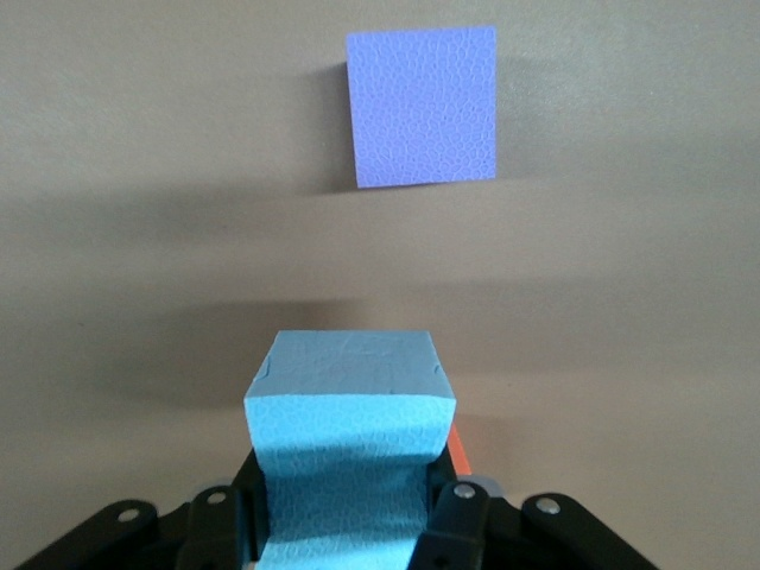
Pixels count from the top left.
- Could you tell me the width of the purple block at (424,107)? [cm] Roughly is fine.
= 6
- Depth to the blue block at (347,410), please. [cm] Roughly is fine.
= 12
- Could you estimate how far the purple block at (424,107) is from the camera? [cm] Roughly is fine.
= 18
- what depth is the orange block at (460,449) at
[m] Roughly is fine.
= 0.28
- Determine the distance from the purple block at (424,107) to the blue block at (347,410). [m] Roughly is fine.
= 0.12
